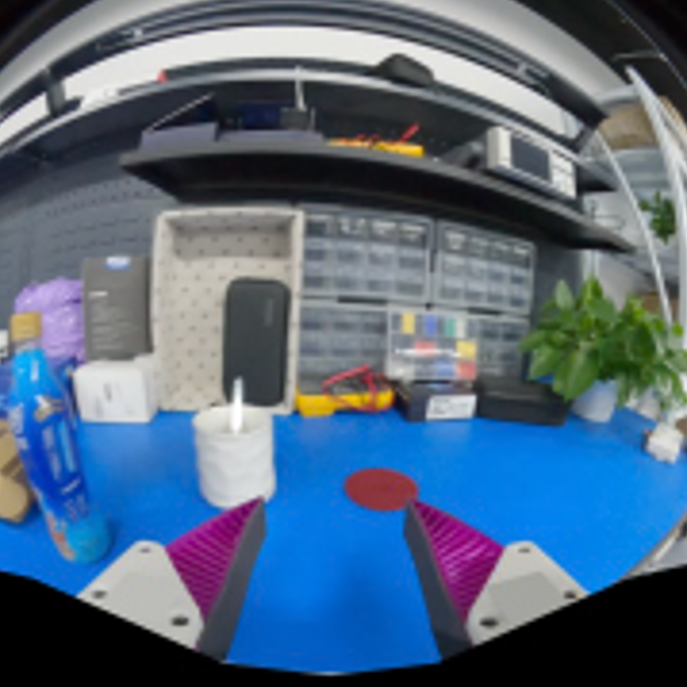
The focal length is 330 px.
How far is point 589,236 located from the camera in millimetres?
654

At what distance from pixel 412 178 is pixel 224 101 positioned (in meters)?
0.433

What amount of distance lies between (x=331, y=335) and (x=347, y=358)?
0.187 ft

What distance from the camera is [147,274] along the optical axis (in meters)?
0.552

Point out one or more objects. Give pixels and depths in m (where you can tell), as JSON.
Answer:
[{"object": "clear plastic water bottle", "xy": [59, 450]}, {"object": "green plant", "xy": [612, 347], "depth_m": 0.477}, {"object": "small red round coaster", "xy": [378, 489], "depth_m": 0.369}, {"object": "blue table", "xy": [477, 481], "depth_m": 0.390}, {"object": "black case", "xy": [255, 339], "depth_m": 0.544}, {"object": "white box", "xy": [117, 389], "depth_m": 0.460}]

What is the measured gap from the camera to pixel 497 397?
58.4cm

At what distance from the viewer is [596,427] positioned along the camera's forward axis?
566 millimetres

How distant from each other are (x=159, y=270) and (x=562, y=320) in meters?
0.749

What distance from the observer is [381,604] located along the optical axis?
205 millimetres

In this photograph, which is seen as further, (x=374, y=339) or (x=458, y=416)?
(x=374, y=339)

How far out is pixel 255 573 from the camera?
228mm

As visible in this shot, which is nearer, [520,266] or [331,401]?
[331,401]

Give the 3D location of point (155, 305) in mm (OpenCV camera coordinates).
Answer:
(-316, -71, 501)

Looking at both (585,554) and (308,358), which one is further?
(308,358)

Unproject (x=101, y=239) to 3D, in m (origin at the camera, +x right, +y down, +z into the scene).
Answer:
(-0.633, -0.292, 0.683)

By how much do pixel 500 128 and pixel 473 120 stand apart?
0.215m

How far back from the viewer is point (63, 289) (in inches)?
19.02

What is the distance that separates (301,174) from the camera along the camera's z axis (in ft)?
1.950
